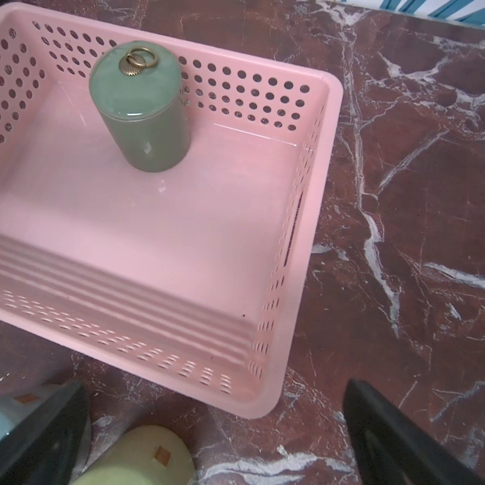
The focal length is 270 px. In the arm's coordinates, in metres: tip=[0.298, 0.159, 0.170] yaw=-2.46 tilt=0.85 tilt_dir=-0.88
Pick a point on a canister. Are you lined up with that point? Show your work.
Canister: at (142, 114)
Where the gripper would land if it went straight down: (216, 375)
Gap right in the picture ≈ -0.062 m
Gap up in the picture ≈ 0.184 m
Picture right, in the arm's axes = (cos(yaw), sin(yaw)) = (cos(-2.46), sin(-2.46)) = (-0.777, -0.630)
Picture up, in the arm's axes = (-sin(yaw), cos(yaw)) = (0.630, -0.777)
Move = gap right · picture right + gap up · picture up = -0.062 · (-0.777, -0.630) + 0.184 · (0.630, -0.777) = (0.164, -0.104) m
New position = tip + move = (0.298, 0.159) + (0.164, -0.104) = (0.462, 0.055) m
Length of the move = √(0.164² + (-0.104)²) = 0.194 m
Lined up (within 0.02 m)? 0.194 ≥ 0.02, so no
